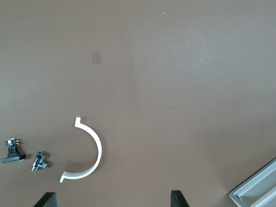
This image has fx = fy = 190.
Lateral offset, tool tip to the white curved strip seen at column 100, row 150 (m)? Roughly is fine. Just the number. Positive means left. 0.07
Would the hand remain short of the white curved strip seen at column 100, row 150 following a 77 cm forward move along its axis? No.
